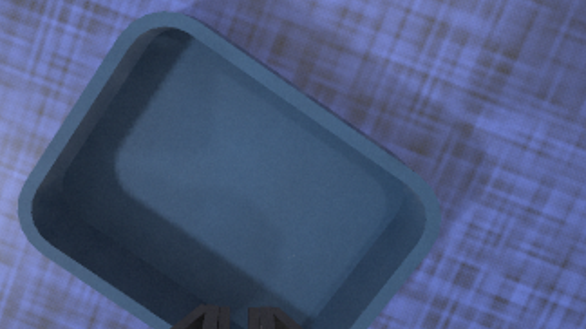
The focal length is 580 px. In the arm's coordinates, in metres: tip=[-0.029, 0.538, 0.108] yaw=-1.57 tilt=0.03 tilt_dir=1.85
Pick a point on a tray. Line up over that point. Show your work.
Tray: pixel (223, 192)
Where the gripper would land: (249, 192)
Error right in the picture ≈ -0.009 m
Error up in the picture ≈ -0.001 m
Picture right, in the arm's axes = (cos(yaw), sin(yaw)) = (cos(-1.57), sin(-1.57)) = (0.001, -1.000)
Picture up, in the arm's axes = (-sin(yaw), cos(yaw)) = (1.000, 0.001)
Move = error right * picture right + error up * picture up = -0.009 * (0.001, -1.000) + (-0.001) * (1.000, 0.001) = (-0.001, 0.009) m
Goal = tip + move = (-0.029, 0.538) + (-0.001, 0.009) = (-0.030, 0.547) m
Distance to move = sqrt((-0.001)^2 + 0.009^2) = 0.009 m
Lined up to begin with (within 0.02 m)? 0.009 < 0.02, so yes
